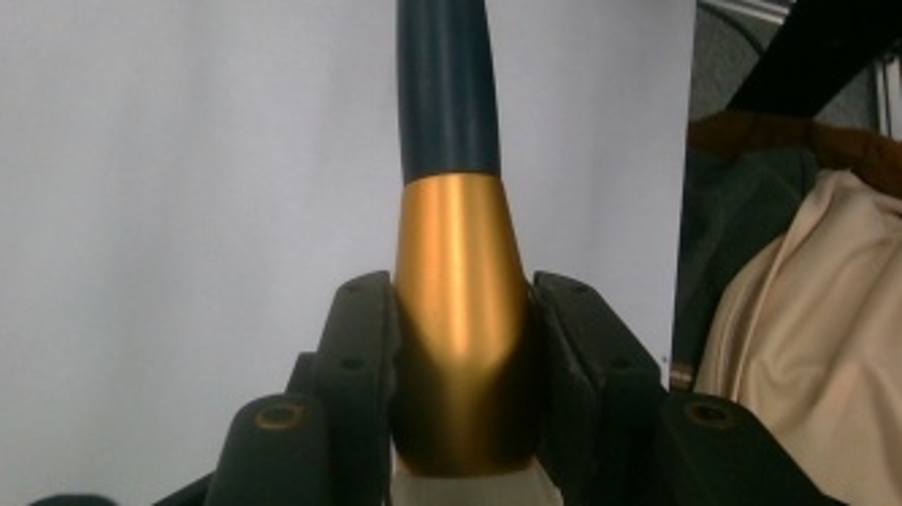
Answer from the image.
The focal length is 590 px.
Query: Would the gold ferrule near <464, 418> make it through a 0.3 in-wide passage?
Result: no
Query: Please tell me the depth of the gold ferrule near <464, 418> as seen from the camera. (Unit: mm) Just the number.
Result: 80
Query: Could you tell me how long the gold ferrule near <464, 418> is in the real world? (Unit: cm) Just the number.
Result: 4.1
